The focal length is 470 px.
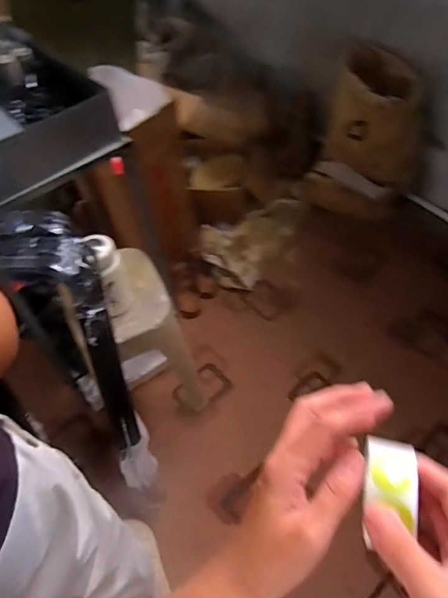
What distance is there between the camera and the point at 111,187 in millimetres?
1594

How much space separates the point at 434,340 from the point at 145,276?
101.9 cm

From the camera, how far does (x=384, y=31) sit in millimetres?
1678

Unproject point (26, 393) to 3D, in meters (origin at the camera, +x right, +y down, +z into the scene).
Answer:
(-0.657, 0.315, 1.599)

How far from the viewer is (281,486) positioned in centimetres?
27.2

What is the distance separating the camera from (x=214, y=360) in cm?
167.8

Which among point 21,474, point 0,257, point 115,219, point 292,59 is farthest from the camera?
point 292,59

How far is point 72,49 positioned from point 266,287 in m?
1.02

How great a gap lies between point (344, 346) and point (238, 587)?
4.721 ft

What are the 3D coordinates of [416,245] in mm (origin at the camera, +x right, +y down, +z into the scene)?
(739, -207, 1790)

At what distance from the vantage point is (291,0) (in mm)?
1821

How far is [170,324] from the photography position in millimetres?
1443

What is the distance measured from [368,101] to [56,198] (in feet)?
3.96

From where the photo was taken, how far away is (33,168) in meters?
1.03

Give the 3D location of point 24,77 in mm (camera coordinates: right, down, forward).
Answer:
(-496, -553, 1182)

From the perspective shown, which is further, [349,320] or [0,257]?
[349,320]

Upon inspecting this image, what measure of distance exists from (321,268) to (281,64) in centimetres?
90.7

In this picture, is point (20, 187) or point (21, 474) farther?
point (20, 187)

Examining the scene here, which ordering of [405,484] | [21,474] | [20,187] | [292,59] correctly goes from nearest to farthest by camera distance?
[405,484] < [21,474] < [20,187] < [292,59]

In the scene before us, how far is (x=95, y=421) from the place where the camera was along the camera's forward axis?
61.85 inches

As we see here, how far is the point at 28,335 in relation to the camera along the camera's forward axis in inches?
57.46

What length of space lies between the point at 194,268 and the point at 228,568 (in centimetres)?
161.4

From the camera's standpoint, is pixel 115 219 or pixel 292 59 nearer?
pixel 115 219
